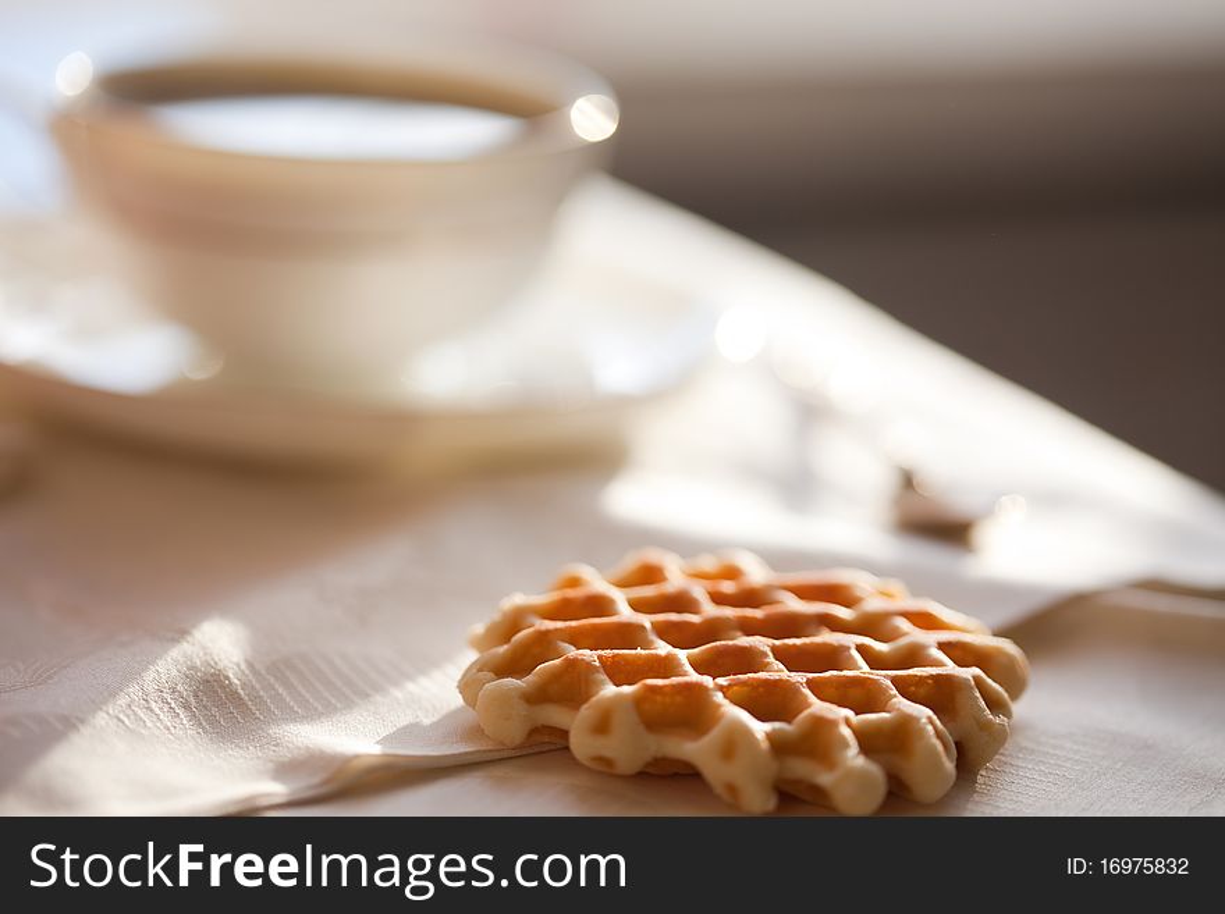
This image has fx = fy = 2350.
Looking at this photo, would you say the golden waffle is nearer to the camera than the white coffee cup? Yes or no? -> yes
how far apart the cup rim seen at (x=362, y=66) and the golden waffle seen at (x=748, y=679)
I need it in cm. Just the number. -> 18.2
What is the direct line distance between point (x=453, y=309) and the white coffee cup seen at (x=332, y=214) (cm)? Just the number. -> 3.2
